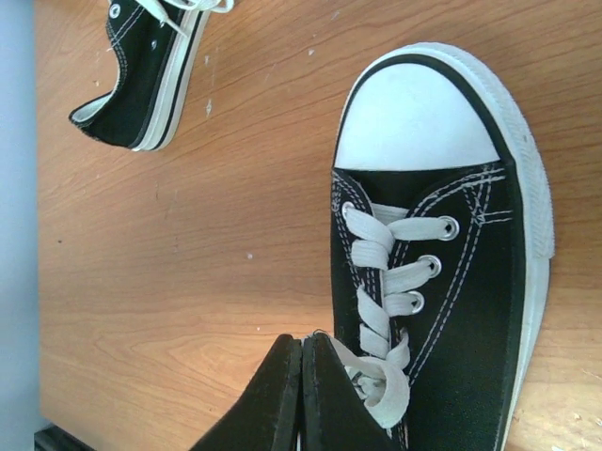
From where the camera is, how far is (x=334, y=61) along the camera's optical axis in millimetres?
212

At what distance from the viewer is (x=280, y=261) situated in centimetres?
23.8

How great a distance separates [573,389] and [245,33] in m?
0.274

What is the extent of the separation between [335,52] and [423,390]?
0.181 m

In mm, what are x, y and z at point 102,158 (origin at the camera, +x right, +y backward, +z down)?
(-218, -401, -73)

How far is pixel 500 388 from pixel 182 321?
243 mm

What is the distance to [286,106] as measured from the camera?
23.5 centimetres

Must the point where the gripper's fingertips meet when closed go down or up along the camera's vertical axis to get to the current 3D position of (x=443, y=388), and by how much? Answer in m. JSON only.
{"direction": "down", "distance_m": 0.031}

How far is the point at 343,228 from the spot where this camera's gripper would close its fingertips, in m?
0.078

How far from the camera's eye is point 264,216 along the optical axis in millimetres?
247

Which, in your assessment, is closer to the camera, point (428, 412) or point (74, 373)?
point (428, 412)

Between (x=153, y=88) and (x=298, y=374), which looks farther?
(x=153, y=88)

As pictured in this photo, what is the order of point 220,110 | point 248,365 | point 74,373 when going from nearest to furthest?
point 248,365, point 220,110, point 74,373

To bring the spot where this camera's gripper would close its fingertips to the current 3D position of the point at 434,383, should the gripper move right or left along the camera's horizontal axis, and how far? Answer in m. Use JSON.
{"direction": "right", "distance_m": 0.052}

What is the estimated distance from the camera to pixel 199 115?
292mm

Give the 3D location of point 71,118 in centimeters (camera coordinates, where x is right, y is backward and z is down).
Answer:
(-17.3, -27.6, -8.0)

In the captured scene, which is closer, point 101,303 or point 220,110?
point 220,110

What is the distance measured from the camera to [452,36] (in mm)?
171

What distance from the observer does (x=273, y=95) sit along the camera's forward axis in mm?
243

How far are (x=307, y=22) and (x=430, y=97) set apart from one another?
122 mm

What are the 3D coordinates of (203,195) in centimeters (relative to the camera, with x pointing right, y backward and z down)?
(-7.6, -28.8, -2.3)

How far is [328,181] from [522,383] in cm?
13.5

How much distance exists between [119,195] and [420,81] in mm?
330

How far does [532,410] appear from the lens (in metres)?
0.150

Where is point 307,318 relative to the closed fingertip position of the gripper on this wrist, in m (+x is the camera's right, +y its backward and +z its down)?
(0.002, -0.128, 0.023)

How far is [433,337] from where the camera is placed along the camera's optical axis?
0.147 meters

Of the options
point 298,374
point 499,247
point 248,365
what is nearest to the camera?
point 298,374
